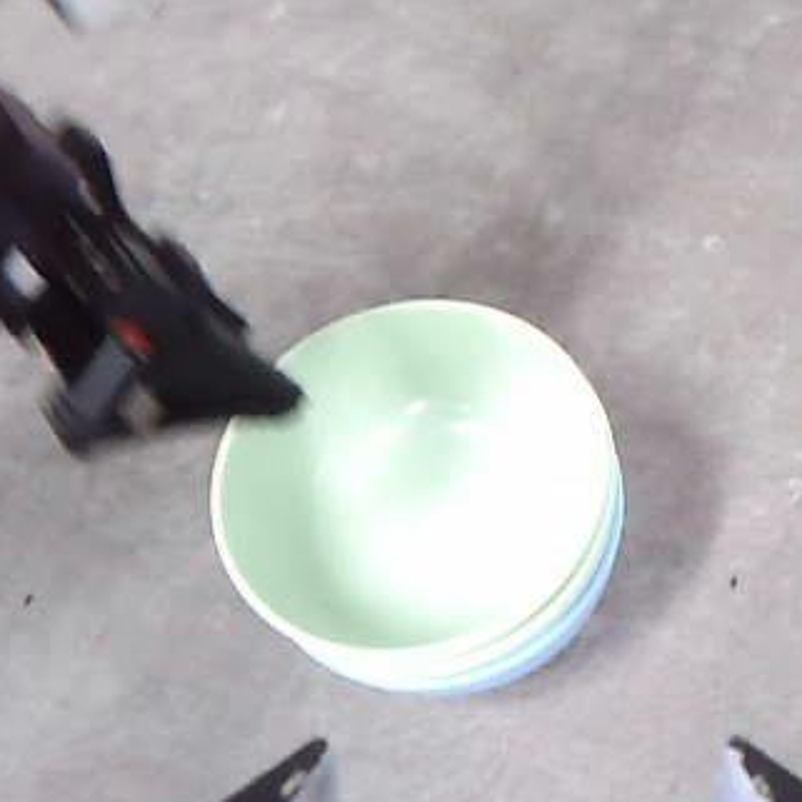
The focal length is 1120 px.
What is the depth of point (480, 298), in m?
0.511
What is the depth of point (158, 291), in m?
0.336
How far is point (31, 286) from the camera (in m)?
0.334
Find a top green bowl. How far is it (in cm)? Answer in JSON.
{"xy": [401, 518], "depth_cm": 44.4}
